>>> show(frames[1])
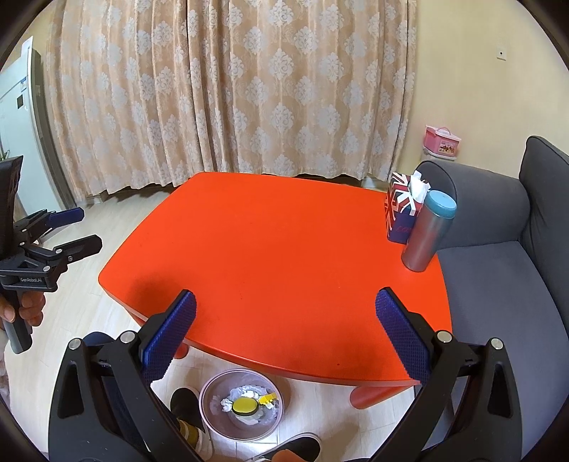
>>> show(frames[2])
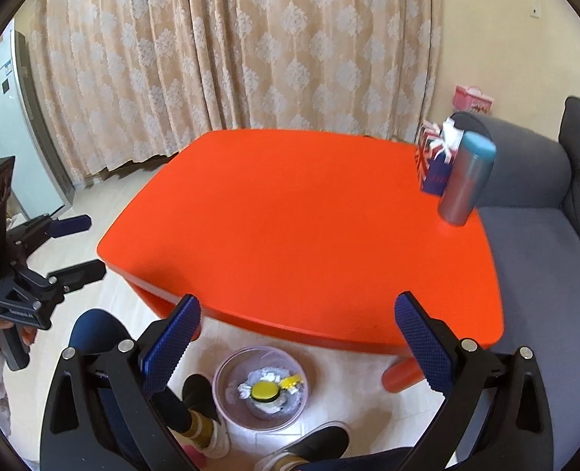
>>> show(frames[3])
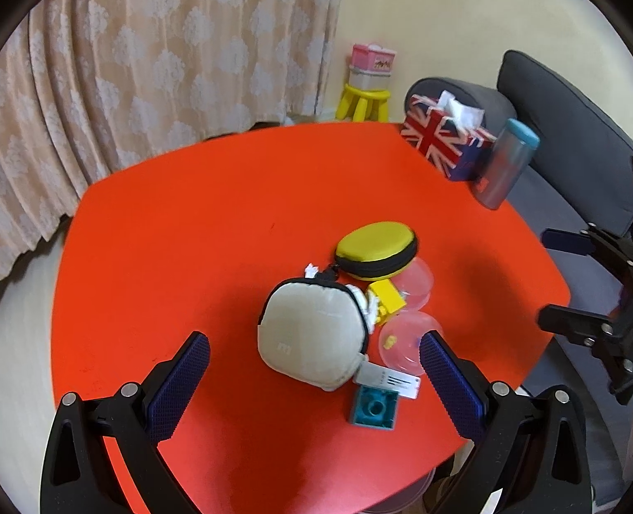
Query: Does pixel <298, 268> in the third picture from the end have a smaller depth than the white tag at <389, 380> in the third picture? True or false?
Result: false
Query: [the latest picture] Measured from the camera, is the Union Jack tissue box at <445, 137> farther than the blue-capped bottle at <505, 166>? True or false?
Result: true
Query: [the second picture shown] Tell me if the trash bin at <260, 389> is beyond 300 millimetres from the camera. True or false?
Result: true
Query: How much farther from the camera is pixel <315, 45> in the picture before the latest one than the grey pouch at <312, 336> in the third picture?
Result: 741 millimetres
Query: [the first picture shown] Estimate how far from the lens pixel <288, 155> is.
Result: 1307 millimetres
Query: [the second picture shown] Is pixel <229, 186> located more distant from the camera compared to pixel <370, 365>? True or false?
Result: false
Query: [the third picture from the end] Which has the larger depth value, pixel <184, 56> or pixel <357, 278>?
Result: pixel <184, 56>
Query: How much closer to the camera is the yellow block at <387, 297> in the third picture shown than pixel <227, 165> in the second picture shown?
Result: 314 millimetres
